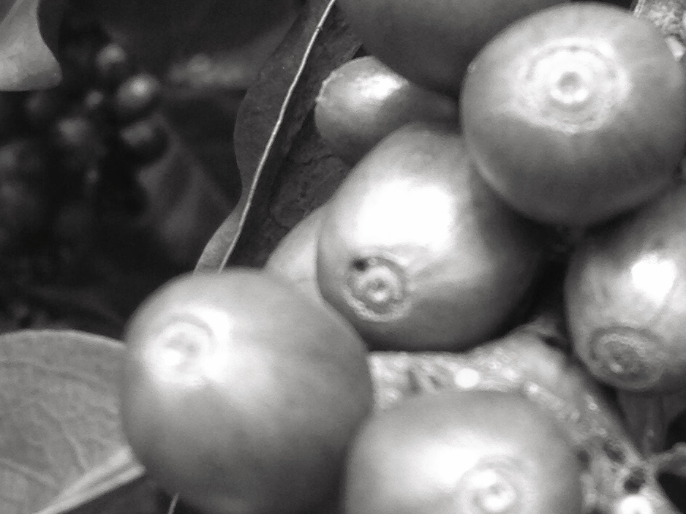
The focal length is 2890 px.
Distance of the oval coffee berry at (463, 504) from the lens (millimeters)? No need to be exact. Reply in plain English. The oval coffee berry at (463, 504) sits 152 mm from the camera.
